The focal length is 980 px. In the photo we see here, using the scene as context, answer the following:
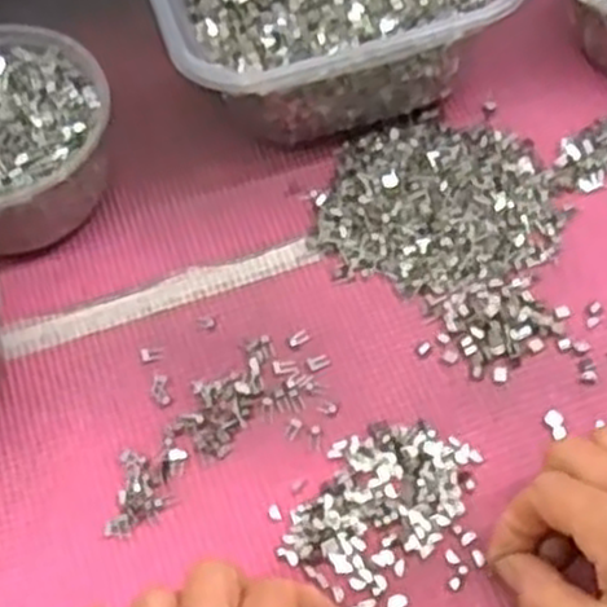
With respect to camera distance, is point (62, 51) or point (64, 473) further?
point (62, 51)

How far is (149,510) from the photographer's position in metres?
0.41

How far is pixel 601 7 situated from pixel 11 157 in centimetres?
28.7

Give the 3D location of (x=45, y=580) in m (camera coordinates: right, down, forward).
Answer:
(-0.103, 0.111, 0.399)

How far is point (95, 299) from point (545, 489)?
235 mm

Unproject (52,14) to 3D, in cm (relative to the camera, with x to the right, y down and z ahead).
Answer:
(-14.4, -16.6, 58.8)

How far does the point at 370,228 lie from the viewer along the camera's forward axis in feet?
1.54

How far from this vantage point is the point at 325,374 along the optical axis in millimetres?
435

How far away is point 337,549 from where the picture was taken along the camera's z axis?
38.8 cm

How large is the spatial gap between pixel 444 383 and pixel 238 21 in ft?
0.79

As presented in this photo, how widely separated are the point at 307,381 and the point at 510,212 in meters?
0.13

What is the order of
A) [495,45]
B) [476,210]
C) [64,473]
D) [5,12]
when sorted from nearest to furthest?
1. [64,473]
2. [476,210]
3. [495,45]
4. [5,12]

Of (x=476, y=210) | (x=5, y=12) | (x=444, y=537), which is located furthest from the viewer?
(x=5, y=12)

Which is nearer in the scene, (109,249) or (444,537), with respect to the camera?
(444,537)

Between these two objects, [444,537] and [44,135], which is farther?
[44,135]

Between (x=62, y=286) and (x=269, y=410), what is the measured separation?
125 mm

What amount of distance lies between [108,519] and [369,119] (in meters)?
0.23

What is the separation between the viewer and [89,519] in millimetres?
412

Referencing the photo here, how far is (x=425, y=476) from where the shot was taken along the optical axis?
0.40 m

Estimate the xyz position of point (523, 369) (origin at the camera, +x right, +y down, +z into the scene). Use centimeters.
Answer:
(9.7, 2.9, 42.5)

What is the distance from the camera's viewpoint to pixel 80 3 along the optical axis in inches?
23.26

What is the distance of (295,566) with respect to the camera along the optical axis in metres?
0.39

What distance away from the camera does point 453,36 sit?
0.46 m
